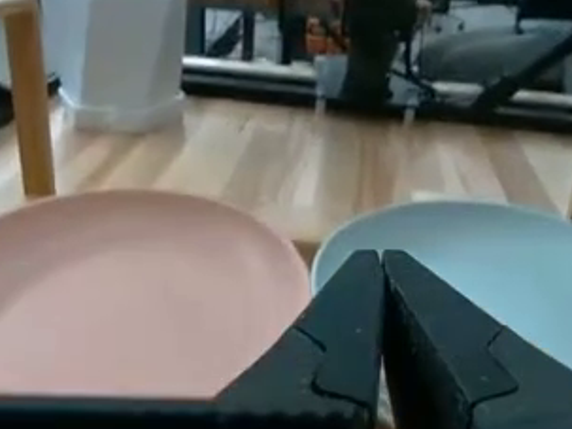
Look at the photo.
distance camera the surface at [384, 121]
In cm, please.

71.6 cm

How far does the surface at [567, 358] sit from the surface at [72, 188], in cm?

39.7 cm

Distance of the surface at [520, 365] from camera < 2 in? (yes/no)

no

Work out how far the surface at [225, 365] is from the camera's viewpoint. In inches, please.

12.7 in

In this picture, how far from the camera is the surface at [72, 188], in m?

0.523 m

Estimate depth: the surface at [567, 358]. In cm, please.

31.8 cm

